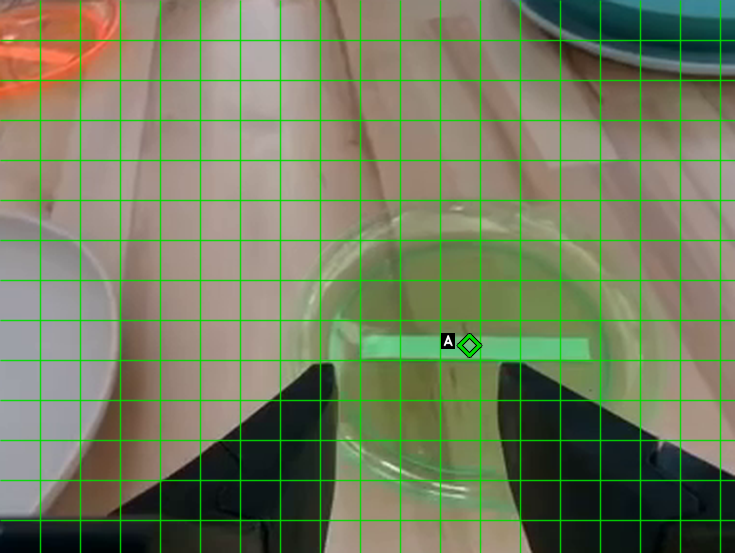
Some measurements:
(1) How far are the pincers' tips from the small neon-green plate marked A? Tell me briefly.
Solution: About 0.168 m.
